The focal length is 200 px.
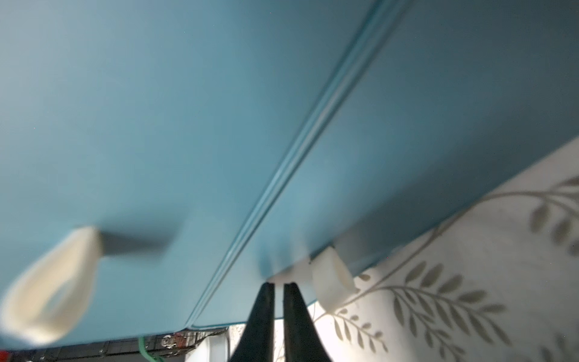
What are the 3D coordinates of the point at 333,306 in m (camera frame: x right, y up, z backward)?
(0.020, -0.046, -0.078)

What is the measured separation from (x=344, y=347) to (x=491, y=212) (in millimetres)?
92

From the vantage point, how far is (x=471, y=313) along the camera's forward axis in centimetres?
6.7

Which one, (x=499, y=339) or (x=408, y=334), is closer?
(x=499, y=339)

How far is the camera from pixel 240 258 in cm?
7.6

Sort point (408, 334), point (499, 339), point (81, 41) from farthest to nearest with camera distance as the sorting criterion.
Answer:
point (408, 334), point (499, 339), point (81, 41)

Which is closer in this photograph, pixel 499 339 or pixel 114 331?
pixel 499 339

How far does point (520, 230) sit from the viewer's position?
61mm

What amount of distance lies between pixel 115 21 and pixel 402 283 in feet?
0.381

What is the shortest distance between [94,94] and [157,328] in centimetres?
12.1

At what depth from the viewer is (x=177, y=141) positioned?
0.038 metres

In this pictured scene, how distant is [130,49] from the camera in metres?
0.031

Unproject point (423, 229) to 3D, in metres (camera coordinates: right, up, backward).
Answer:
(0.059, -0.020, -0.084)

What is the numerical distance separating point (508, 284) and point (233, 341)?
0.265 meters

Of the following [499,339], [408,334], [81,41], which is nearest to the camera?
[81,41]

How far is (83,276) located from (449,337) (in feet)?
0.360

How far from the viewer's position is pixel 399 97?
0.042 metres

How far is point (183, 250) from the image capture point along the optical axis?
64mm

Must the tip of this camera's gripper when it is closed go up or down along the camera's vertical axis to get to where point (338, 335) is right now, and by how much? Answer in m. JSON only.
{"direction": "down", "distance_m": 0.032}

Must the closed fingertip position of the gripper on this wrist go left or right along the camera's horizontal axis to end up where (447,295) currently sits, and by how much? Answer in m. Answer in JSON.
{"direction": "right", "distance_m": 0.060}

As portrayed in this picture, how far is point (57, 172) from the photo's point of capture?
37 mm

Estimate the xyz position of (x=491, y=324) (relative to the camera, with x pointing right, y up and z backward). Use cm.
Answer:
(6.5, -4.2, -6.3)

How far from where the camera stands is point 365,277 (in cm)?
10.7

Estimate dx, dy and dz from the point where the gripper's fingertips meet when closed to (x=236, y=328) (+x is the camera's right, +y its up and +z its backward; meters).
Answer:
(-0.054, -0.114, -0.143)

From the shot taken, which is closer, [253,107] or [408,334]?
[253,107]

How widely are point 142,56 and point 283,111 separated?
0.024 metres

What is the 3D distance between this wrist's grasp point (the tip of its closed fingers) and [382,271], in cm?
4.9
